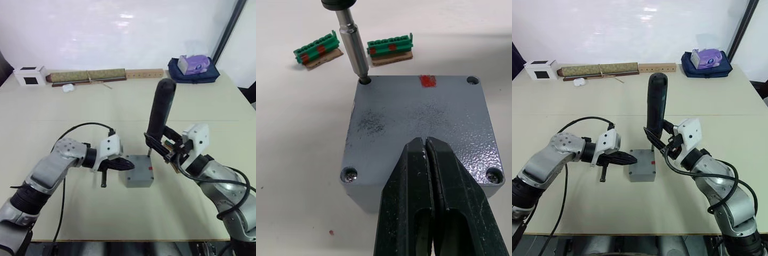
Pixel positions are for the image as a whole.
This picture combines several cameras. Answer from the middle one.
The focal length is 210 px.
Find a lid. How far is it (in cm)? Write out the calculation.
Location: (421, 131)
Edges: (344, 148), (492, 127)
Size in pixels = sqrt((492 - 344)^2 + (148 - 127)^2) = 149 px
True size ≈ 7.6 cm
Depth = focal length * true size / size in pixels = 210 * 7.6 / 149 = 10.7 cm
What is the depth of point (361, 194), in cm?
10.4
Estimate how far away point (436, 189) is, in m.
0.07
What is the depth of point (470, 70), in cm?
20.2
